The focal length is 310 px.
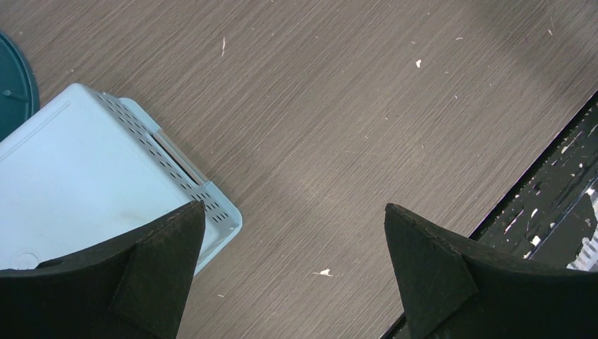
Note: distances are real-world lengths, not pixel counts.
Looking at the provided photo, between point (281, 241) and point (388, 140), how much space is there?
0.18 metres

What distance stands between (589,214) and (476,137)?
0.17 m

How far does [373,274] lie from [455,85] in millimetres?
255

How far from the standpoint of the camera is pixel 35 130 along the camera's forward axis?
264mm

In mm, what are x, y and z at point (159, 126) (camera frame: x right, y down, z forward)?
(-162, -53, 352)

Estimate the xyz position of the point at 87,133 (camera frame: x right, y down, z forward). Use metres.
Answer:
(-0.186, -0.033, 0.266)

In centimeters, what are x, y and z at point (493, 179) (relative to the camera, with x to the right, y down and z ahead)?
(24.1, 1.0, 37.5)

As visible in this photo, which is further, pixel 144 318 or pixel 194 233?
pixel 194 233

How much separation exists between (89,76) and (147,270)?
0.35m

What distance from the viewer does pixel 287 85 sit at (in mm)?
366

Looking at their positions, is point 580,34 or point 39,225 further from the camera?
point 580,34

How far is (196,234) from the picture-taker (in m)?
0.14

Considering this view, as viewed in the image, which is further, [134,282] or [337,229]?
[337,229]

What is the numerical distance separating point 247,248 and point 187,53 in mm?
241

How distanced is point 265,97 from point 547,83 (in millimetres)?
363

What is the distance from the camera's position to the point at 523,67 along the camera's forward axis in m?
0.39

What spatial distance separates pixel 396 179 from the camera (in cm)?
36.7

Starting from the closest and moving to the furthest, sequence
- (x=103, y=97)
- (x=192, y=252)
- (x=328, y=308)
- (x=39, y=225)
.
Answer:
(x=192, y=252), (x=39, y=225), (x=103, y=97), (x=328, y=308)

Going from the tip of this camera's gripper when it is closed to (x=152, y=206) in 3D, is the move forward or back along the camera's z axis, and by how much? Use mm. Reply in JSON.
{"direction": "forward", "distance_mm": 115}

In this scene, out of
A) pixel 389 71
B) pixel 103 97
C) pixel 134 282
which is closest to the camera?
pixel 134 282

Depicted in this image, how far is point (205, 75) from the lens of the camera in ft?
1.18

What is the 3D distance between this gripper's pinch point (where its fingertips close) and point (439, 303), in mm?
77

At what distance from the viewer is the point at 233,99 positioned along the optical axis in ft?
1.18

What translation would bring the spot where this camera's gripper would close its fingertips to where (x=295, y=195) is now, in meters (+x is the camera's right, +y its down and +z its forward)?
(-0.002, 0.010, 0.208)

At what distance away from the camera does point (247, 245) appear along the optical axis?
1.147ft

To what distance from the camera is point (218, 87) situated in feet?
1.18

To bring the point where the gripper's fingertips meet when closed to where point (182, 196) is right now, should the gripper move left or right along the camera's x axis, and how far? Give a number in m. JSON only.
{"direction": "left", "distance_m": 0.100}
